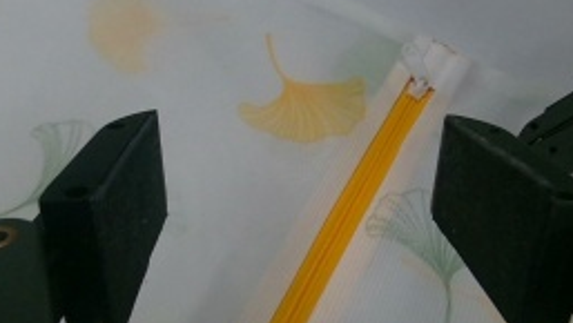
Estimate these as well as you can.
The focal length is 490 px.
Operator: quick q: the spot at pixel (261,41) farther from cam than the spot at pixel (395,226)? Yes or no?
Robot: Yes
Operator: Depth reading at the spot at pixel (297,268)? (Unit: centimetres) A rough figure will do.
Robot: 16
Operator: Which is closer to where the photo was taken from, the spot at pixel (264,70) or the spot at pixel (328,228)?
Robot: spot at pixel (328,228)
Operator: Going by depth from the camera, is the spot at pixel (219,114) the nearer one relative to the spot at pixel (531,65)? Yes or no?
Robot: Yes
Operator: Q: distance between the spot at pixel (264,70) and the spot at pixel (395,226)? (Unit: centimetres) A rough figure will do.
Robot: 8
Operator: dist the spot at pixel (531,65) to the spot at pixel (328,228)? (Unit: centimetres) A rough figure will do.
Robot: 14
